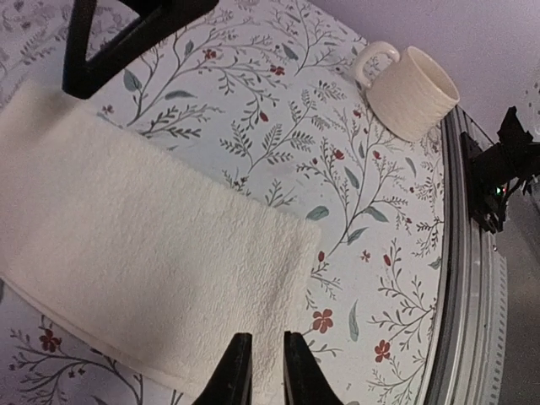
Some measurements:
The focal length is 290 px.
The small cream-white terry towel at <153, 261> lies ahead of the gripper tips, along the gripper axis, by sixty-seven millimetres.
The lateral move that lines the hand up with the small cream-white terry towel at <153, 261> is seventy millimetres left.
